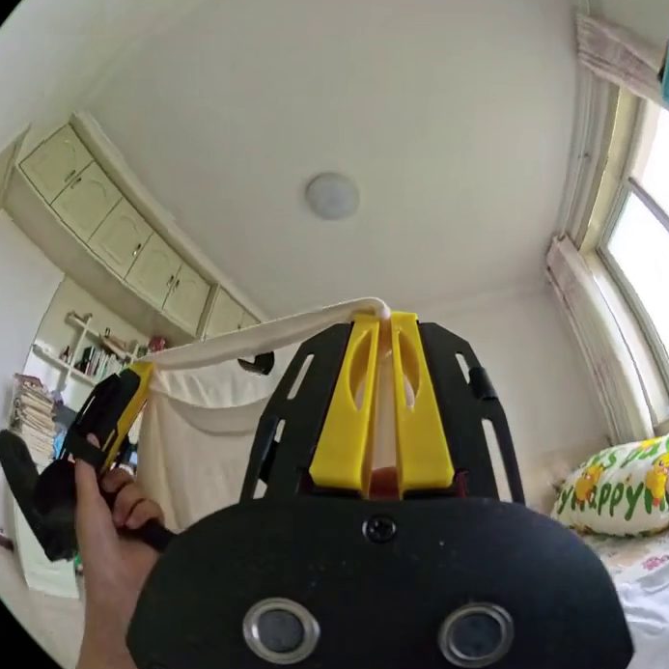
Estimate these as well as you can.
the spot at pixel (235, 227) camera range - 209 cm
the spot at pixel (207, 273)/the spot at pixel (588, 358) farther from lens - the spot at pixel (207, 273)
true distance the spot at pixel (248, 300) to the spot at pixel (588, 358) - 336 cm
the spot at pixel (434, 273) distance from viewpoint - 250 cm
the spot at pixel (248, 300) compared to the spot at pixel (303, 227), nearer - the spot at pixel (303, 227)
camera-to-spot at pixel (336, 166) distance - 164 cm
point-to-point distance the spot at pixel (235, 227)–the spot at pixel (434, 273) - 187 cm
